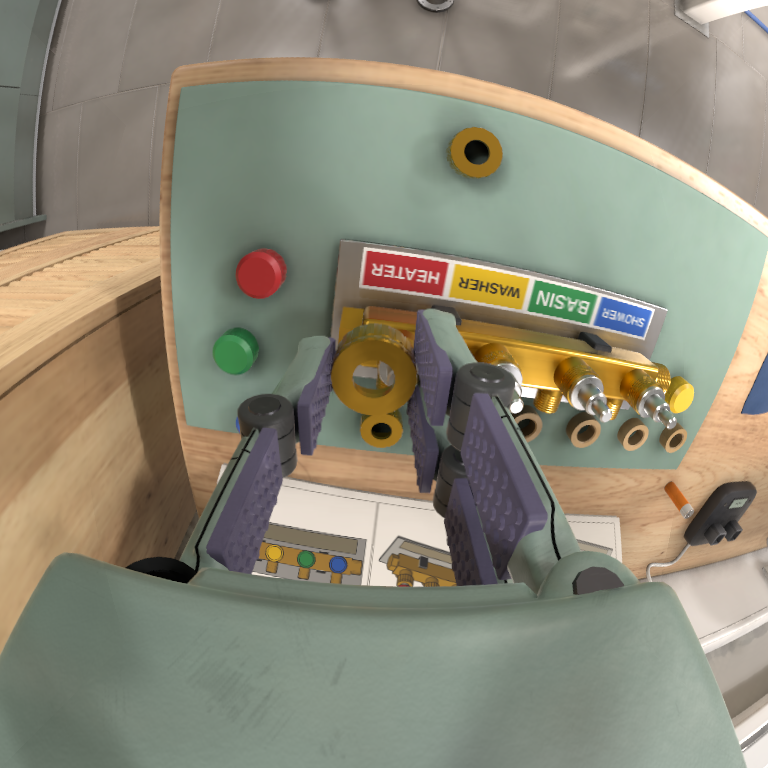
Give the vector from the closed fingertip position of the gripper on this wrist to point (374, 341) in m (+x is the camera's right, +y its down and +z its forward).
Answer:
(0.001, -0.014, -0.003)

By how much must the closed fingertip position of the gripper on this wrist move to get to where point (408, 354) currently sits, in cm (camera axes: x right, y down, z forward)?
(1.2, -1.0, 0.0)

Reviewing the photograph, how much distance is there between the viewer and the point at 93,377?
11.49 inches

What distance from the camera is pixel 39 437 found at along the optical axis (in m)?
0.218

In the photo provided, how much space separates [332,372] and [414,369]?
29 millimetres

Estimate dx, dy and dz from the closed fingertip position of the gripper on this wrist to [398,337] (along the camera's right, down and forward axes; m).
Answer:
(0.009, -0.017, 0.005)

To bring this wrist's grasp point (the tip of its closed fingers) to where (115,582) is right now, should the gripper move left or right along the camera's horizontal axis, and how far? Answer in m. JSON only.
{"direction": "left", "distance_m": 0.027}

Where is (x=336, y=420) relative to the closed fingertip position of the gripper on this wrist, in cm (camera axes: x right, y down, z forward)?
(-3.2, 2.8, 15.7)

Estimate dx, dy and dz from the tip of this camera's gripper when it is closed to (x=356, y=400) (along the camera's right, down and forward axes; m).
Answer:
(-0.006, 0.006, 0.008)

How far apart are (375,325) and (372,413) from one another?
3.2 cm

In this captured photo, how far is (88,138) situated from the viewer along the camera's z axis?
2.427ft

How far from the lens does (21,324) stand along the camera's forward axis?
23.5cm

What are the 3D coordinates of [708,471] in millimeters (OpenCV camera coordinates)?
(397, 107, 340)

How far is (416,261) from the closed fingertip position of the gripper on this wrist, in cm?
12.3

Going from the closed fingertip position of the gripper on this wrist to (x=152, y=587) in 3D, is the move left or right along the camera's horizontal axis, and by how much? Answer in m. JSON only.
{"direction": "left", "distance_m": 0.022}

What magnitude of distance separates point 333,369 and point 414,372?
2.8cm

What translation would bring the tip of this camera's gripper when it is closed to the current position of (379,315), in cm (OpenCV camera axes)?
(0.1, -3.9, 8.4)

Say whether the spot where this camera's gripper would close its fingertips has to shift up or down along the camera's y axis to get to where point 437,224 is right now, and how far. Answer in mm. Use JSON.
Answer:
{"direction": "up", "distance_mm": 98}

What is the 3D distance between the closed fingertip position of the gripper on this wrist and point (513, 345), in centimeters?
11.6

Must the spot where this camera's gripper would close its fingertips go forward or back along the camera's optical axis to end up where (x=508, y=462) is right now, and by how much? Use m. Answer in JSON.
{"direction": "back", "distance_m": 0.067}
